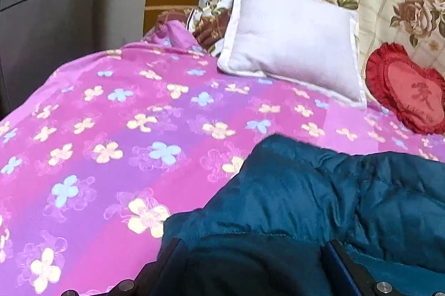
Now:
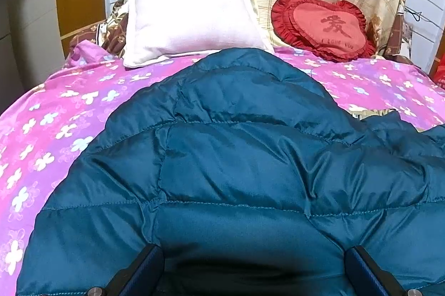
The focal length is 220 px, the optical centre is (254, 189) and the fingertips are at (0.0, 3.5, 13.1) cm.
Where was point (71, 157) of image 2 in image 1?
[150, 167]
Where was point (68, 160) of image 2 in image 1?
[145, 169]
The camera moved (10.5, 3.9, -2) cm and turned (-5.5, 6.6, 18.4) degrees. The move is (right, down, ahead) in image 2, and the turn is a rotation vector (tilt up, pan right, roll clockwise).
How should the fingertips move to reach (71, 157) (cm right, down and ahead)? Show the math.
Match in image 1: (150, 167)
Lens distortion: too large to triangulate
Estimated depth ≈ 21.6 cm
Right of the camera ≈ -24.2 cm
Down from the camera ≈ -4.2 cm
From the fingertips = (right, down, depth) - fingertips = (-24.2, -4.2, 21.6) - (0.0, 3.5, 13.1) = (-24.2, -7.7, 8.5) cm
Between the fingers? no
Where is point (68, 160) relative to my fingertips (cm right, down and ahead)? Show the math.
Match in image 1: (145, 169)
Lens distortion: too large to triangulate
Estimated depth ≈ 21.2 cm
Right of the camera ≈ -24.5 cm
Down from the camera ≈ -3.7 cm
From the fingertips = (right, down, depth) - fingertips = (-24.5, -3.7, 21.2) - (0.0, 3.5, 13.1) = (-24.5, -7.2, 8.1) cm
Between the fingers? no
